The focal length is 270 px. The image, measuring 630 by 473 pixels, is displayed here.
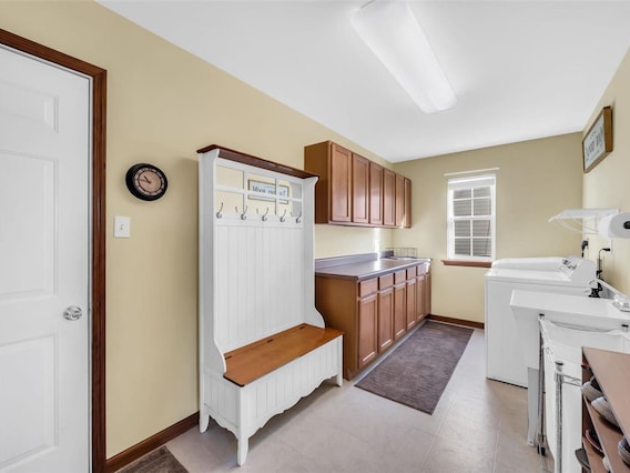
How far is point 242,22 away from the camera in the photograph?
1.62m

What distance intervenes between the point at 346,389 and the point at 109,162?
2316 mm

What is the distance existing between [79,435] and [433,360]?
9.15ft

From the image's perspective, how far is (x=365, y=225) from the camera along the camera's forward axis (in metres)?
3.25

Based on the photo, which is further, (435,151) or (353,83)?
(435,151)

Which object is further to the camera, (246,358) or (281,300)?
(281,300)

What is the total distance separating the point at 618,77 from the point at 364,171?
82.2 inches

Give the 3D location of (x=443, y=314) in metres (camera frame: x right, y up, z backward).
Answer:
(1.91, -1.16, -3.99)

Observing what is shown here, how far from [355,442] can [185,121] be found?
2.34 m

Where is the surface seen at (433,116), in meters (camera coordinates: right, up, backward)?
(1.21, 1.22, -2.74)

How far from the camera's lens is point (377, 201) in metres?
3.47

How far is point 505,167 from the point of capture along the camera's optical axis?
3558 mm

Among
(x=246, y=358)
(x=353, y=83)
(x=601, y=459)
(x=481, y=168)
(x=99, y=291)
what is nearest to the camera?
(x=601, y=459)

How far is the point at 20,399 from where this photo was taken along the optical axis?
4.28ft

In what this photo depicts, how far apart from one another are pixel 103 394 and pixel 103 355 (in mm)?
208

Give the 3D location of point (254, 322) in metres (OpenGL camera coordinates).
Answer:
(-0.45, -0.65, -2.09)

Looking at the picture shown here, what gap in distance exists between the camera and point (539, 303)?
1555 millimetres

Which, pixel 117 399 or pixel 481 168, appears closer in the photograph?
pixel 117 399

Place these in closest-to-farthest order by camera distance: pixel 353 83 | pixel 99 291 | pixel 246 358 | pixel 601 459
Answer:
pixel 601 459, pixel 99 291, pixel 246 358, pixel 353 83

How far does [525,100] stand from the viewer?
94.4 inches

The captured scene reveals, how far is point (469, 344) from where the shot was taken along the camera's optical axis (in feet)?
10.4

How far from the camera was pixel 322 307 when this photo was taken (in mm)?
2591

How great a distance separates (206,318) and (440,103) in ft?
8.20
